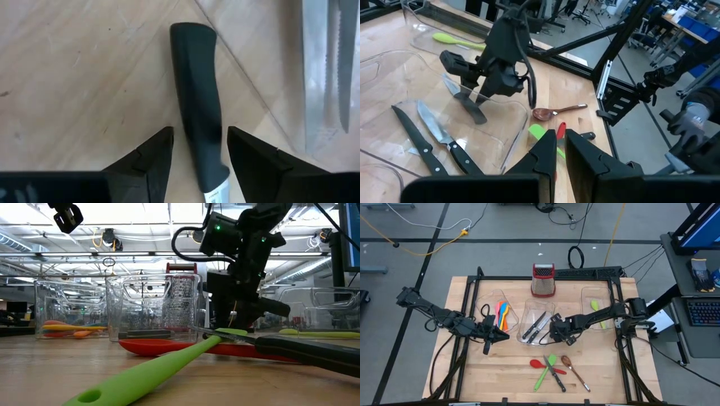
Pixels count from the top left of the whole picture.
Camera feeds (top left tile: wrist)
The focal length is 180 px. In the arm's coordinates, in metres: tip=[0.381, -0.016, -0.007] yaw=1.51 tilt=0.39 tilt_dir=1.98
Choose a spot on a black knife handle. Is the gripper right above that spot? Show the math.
Black knife handle: pixel (193, 101)
Going straight down, the gripper lands at: (198, 133)
Gap right in the image ≈ -0.006 m
Gap up in the image ≈ 0.021 m
Image right, in the arm's axes = (cos(yaw), sin(yaw)) = (cos(1.51), sin(1.51)) = (0.061, 0.998)
Image up, in the arm's axes = (-sin(yaw), cos(yaw)) = (-0.998, 0.061)
Move = gap right × image right + gap up × image up = -0.006 × (0.061, 0.998) + 0.021 × (-0.998, 0.061) = (-0.021, -0.005) m
Target = tip + move = (0.381, -0.016) + (-0.021, -0.005) = (0.360, -0.021) m
Distance to move = √((-0.021)² + (-0.005)²) = 0.022 m
Lined up (within 0.02 m)? 0.022 ≥ 0.02, so no
